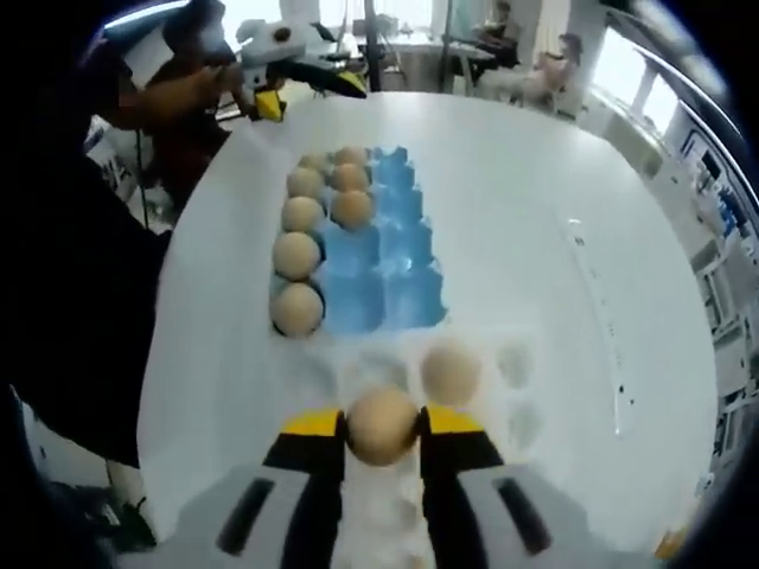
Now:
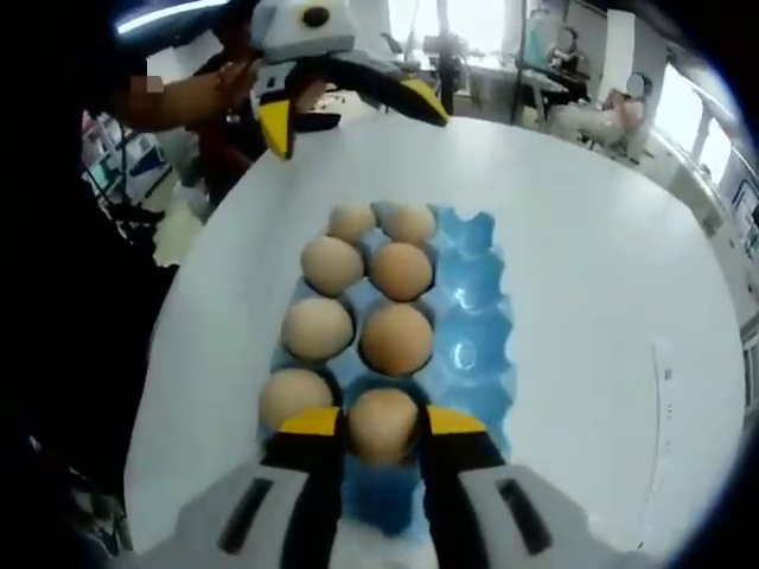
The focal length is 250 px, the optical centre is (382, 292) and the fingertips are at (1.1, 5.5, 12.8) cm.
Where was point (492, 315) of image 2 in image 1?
[419, 228]
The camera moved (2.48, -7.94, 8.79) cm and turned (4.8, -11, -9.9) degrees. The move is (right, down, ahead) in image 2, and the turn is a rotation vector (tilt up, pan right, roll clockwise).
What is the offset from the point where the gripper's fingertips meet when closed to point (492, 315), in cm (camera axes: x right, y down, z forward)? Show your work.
Match in image 1: (419, 228)
Lens distortion: too large to triangulate
Depth ~ 15.0 cm
Right of the camera ~ 7.1 cm
Down from the camera ~ 1.5 cm
Offset = (right, down, depth) - fingertips = (7.1, 1.5, 15.0) - (1.1, 5.5, 12.8) = (6.0, -4.0, 2.2) cm
If I closed now, would that point be between the fingertips? no
